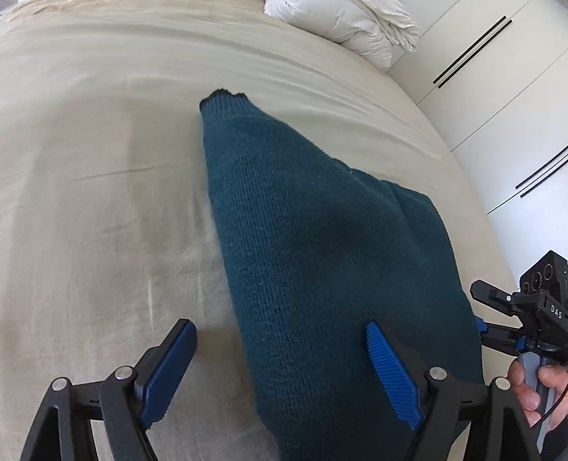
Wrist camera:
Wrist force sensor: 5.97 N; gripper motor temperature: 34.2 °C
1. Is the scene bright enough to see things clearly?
Yes, it is lit with soft, even light and the main things are easy to make out.
2. does the camera sit more than 3 inches from the point at <280, 282>
Return a boolean.
true
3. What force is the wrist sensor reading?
5.97 N
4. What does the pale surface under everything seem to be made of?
It seems to be covered in a smooth, slightly wrinkled cream fabric, like a bed sheet.
5. depth of the teal knit sweater at <313, 255>
(Unit: inches)
4.9 inches
6. Tell me by how much the point at <200, 61> is farther from the camera than the point at <185, 264>. (Unit: inches)
4.8 inches
7. What's the range from the camera to the point at <368, 388> (inches)?
4.1 inches
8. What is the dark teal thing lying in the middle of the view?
It looks like a folded piece of dark teal knit clothing or fabric.
